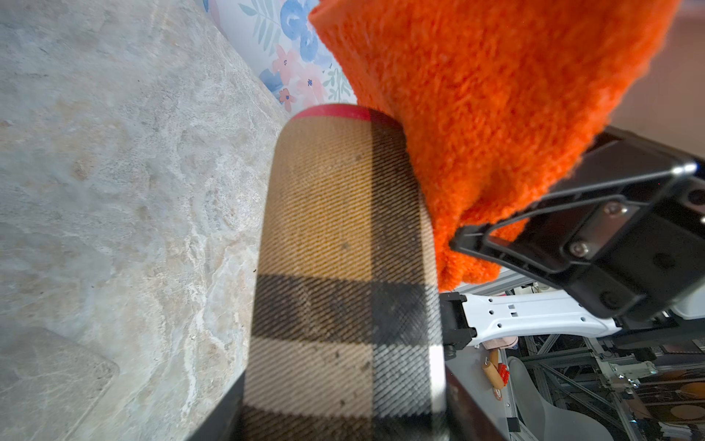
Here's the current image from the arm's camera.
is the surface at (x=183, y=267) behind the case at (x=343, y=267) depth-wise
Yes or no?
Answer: yes
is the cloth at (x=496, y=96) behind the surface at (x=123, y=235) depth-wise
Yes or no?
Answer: no
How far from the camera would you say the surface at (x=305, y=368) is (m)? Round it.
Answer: 0.06 m
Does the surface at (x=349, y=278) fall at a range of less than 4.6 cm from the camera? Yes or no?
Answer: no
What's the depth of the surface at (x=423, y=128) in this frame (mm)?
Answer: 71 mm
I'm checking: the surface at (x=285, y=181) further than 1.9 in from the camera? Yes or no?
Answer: yes
